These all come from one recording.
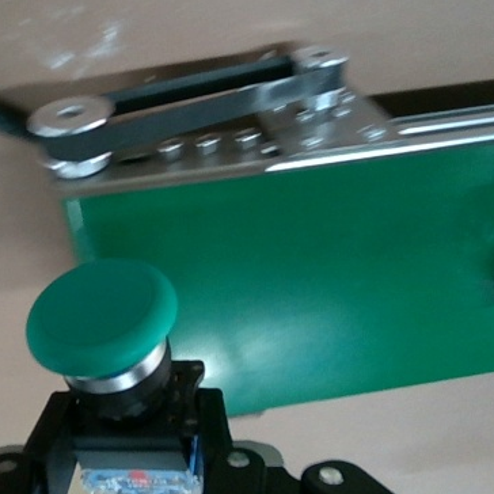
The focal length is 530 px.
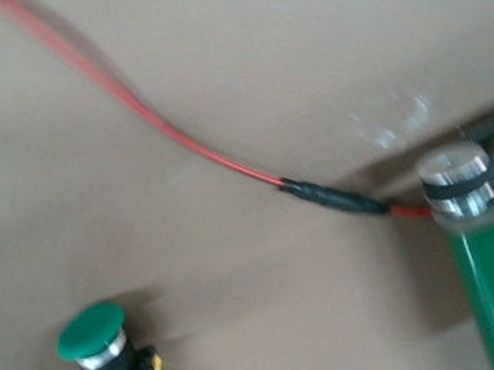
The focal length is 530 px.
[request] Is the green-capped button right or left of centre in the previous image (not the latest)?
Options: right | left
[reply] left
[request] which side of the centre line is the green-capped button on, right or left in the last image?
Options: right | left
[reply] left
